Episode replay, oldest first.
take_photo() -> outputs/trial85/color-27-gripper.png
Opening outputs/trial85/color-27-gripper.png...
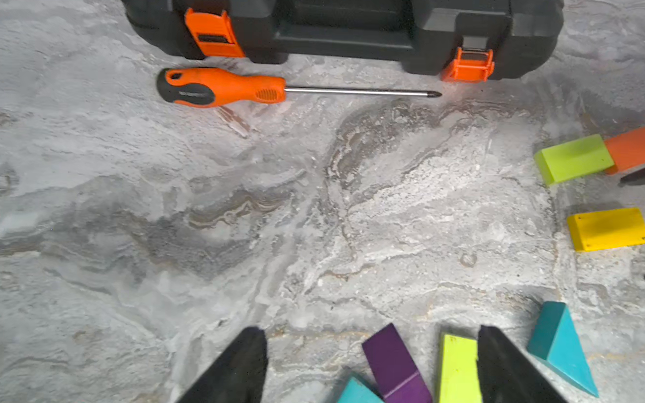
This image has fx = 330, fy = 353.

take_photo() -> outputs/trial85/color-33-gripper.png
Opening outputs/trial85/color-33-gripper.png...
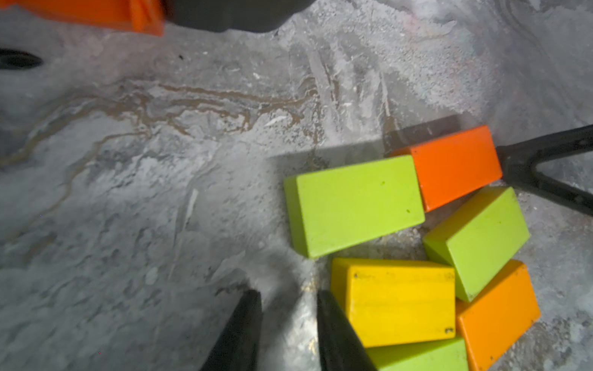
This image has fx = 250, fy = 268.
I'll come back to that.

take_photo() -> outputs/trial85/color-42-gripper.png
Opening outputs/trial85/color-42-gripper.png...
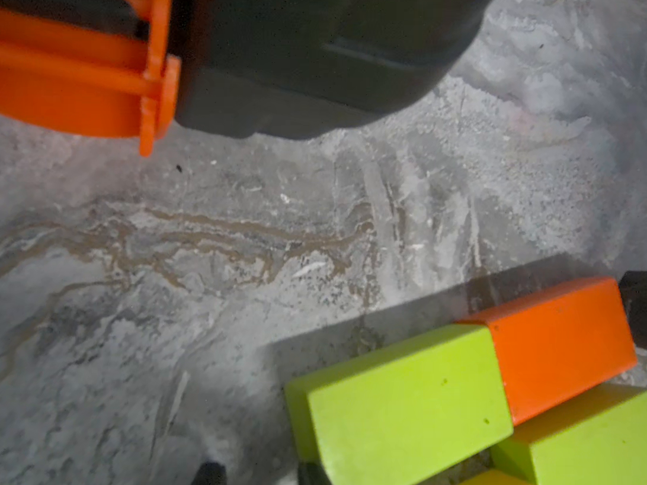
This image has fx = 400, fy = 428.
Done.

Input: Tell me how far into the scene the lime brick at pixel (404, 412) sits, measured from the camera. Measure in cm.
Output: about 10.2 cm
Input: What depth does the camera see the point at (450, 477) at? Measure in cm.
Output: about 12.1 cm
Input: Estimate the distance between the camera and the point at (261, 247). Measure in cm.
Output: about 10.5 cm
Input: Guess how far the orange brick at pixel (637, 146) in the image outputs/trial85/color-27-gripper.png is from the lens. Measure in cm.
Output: about 25.6 cm
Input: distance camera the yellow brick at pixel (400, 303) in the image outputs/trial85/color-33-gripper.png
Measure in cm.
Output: about 10.6 cm
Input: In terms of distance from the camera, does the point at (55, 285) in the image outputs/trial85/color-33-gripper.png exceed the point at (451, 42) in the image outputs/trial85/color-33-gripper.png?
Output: no
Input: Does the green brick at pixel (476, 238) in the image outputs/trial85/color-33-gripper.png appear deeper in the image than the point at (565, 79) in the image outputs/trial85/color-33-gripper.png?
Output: no
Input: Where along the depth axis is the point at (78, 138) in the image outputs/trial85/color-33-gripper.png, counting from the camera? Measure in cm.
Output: about 8.0 cm
